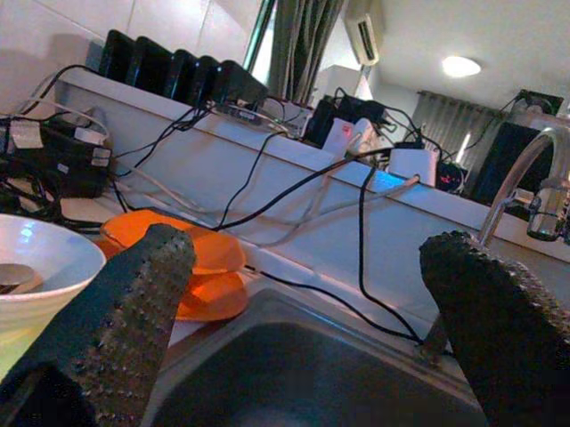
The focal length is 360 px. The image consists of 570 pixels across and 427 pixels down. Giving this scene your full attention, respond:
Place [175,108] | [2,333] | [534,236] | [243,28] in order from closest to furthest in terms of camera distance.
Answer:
[2,333]
[534,236]
[175,108]
[243,28]

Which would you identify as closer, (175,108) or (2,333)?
(2,333)

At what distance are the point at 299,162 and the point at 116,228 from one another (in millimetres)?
294

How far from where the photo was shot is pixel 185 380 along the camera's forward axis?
1.083ft

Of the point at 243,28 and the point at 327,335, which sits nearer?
the point at 327,335

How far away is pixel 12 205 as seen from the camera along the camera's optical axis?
1.654ft

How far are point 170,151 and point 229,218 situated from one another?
0.186m

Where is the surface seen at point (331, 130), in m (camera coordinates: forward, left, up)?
(0.642, -0.085, 0.147)

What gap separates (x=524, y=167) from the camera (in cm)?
42.7

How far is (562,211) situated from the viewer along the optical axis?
287 millimetres

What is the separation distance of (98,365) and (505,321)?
0.075 meters

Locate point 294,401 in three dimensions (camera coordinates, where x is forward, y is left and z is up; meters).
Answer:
(0.503, -0.014, -0.267)

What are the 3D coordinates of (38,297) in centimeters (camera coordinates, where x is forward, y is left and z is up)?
(24.6, 16.9, -5.9)

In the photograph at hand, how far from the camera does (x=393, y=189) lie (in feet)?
1.726

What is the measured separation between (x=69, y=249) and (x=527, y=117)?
687 mm

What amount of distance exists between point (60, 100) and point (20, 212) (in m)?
0.394

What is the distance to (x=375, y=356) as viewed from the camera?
0.493 metres

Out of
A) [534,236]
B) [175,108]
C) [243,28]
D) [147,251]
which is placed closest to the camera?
[147,251]

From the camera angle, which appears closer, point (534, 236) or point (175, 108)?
point (534, 236)

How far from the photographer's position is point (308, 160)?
23.10 inches

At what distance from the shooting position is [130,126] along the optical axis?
0.737 meters

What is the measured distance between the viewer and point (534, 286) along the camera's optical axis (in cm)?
7.1

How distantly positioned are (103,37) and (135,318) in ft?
3.197
